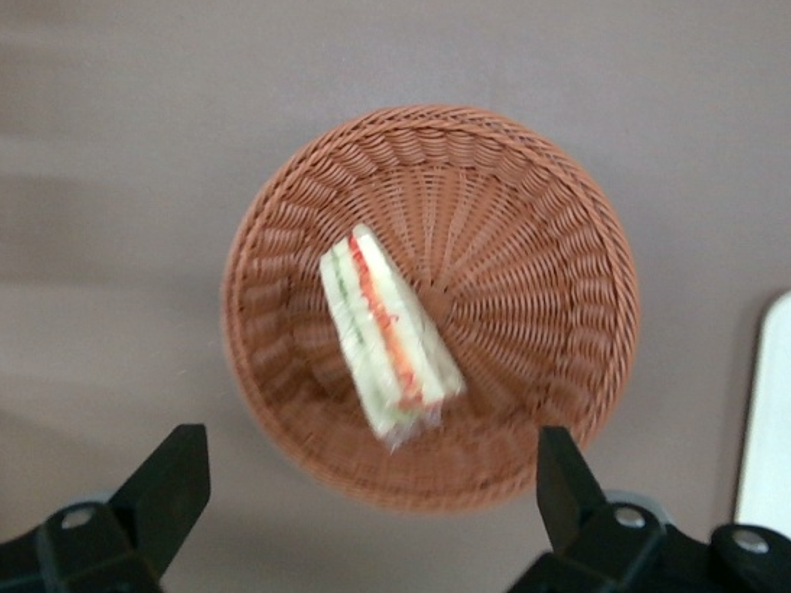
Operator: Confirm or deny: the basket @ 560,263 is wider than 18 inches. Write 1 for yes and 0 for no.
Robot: 0
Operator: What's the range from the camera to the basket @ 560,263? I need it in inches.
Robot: 17.0
